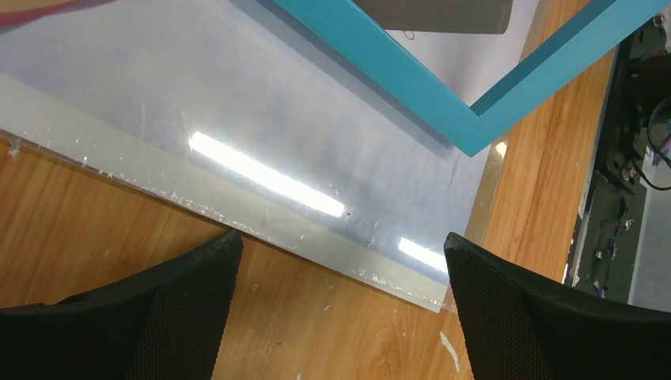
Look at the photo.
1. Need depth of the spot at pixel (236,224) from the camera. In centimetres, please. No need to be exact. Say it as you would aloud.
Fifteen centimetres
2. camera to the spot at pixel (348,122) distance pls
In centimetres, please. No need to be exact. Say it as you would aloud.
Eighteen centimetres
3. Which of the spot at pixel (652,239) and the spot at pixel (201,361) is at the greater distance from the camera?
The spot at pixel (652,239)
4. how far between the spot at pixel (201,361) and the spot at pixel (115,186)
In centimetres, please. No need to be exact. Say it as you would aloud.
Seven centimetres
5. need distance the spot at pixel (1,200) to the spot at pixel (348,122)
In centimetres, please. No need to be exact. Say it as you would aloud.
Fourteen centimetres
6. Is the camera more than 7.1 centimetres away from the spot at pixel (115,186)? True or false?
True
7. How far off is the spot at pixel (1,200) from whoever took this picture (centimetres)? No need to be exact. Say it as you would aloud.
Eleven centimetres
